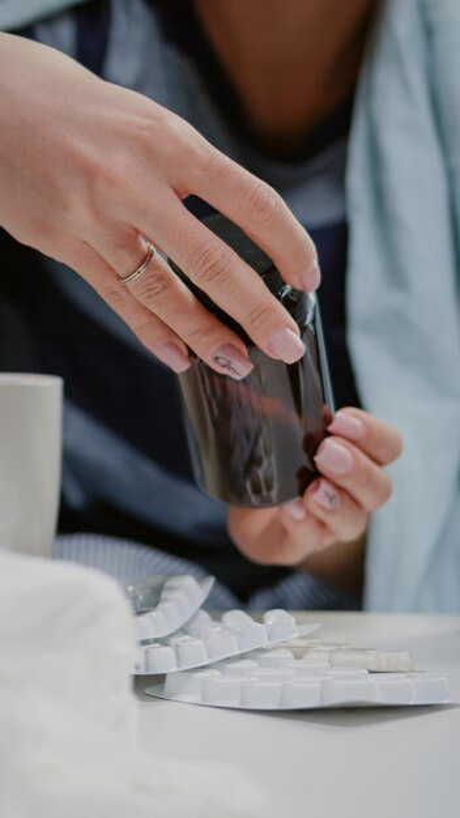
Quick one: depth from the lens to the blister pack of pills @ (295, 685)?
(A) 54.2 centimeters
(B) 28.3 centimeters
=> (A) 54.2 centimeters
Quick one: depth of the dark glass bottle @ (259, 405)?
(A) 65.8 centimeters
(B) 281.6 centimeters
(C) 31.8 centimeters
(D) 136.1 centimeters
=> (A) 65.8 centimeters
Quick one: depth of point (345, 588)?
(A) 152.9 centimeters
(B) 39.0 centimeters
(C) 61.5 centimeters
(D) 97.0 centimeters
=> (D) 97.0 centimeters
